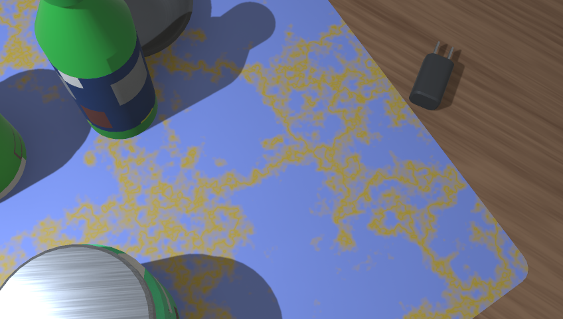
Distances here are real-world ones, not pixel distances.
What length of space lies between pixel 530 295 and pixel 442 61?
0.197 m

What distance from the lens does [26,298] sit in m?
0.271

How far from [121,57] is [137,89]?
4.7 cm

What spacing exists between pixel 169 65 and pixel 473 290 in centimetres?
30.0

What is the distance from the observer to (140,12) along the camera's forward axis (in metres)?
0.462

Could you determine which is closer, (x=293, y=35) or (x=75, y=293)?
(x=75, y=293)

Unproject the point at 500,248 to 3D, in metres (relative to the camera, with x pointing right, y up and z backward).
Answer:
(0.170, -0.069, -0.420)

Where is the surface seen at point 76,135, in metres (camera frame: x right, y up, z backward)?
(-0.161, 0.019, -0.424)

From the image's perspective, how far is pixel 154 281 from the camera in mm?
298

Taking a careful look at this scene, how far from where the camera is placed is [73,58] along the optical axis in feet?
1.029

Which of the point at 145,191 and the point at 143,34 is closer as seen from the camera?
the point at 145,191

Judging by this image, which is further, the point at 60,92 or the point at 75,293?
the point at 60,92

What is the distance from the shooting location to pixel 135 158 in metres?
0.421

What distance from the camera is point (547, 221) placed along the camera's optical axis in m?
0.431

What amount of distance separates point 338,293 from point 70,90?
0.236 metres

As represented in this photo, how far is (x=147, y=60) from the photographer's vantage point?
451 mm

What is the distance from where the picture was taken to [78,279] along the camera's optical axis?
0.276 meters
